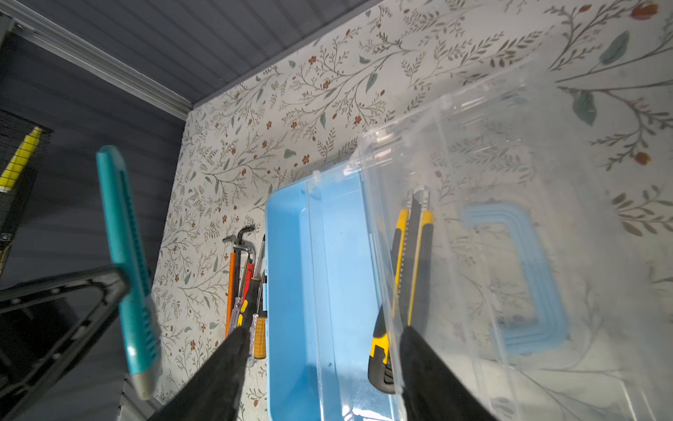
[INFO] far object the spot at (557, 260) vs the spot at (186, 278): The spot at (186, 278).
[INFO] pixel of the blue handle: (528, 277)
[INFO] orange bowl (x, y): Can't see any orange bowl.
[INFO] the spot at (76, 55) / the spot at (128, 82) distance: 10 cm.
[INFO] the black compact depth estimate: Not in the image.
